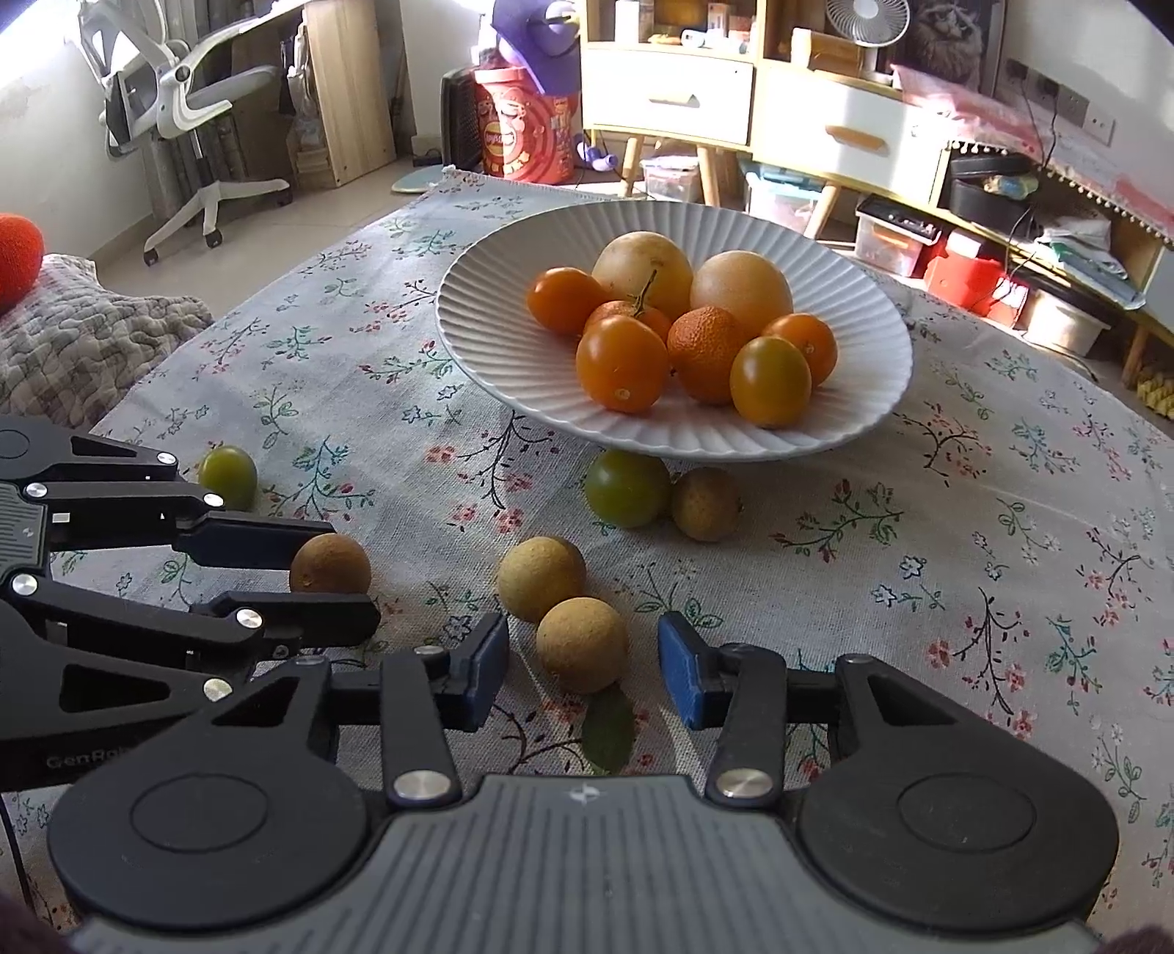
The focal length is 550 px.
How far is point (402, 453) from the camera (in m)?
0.161
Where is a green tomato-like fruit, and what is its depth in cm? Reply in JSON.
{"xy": [626, 489], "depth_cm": 13.5}
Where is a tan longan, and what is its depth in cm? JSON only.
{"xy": [582, 644], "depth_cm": 10.8}
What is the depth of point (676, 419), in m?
0.142
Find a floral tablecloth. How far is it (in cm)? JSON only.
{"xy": [991, 529], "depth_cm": 13.9}
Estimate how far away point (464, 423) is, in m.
0.168
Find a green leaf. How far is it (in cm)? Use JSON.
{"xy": [610, 727], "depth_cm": 11.1}
